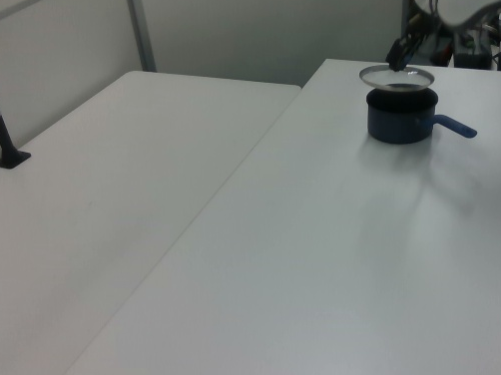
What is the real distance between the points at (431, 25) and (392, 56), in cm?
10.7
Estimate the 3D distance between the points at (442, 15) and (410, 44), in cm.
21.1
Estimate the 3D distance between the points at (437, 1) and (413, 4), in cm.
16.2
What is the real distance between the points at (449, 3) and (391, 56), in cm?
25.8
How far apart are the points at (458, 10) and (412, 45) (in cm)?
24.4
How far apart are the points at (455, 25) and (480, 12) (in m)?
0.051
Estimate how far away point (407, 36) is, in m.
1.287
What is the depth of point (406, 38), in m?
1.284
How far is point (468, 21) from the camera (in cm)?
107.8
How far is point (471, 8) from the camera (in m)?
1.057
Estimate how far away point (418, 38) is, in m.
1.300
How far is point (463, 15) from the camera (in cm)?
107.1
